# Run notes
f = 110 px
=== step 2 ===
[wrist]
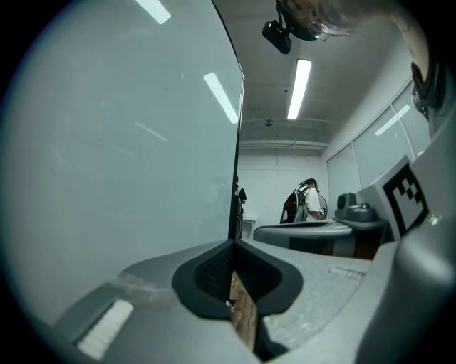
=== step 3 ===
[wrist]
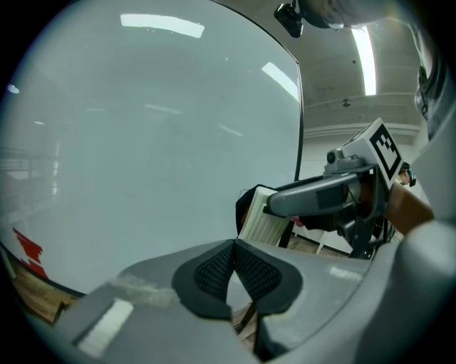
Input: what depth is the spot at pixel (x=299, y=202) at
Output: 0.3 feet
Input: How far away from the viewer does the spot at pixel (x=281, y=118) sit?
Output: 0.7 feet
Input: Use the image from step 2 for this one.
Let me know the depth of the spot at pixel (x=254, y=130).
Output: 9.5 feet
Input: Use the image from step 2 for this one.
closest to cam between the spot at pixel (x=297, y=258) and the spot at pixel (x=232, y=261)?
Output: The spot at pixel (x=297, y=258)
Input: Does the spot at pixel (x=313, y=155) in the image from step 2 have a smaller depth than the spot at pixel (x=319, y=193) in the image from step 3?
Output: No
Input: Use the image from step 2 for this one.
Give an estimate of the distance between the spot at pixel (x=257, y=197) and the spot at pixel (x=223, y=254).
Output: 9.6 feet
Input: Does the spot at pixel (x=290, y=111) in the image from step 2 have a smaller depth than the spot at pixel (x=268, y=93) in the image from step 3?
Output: No
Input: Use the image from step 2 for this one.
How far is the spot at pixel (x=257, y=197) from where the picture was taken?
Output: 9.6 feet
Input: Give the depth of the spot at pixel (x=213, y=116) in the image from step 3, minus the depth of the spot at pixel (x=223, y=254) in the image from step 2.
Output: 0.2 feet
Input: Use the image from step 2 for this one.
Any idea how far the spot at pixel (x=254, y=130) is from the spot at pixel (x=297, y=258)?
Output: 11.1 feet
